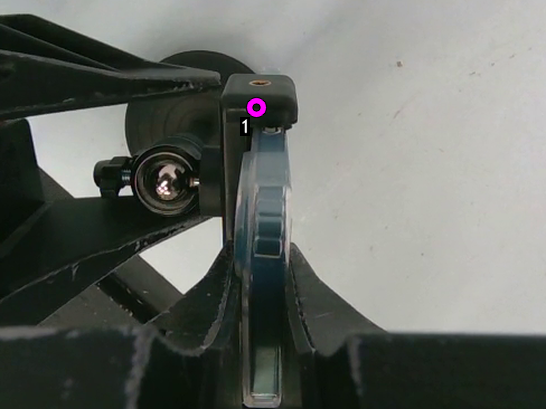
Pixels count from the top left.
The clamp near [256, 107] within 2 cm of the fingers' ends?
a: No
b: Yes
a: No
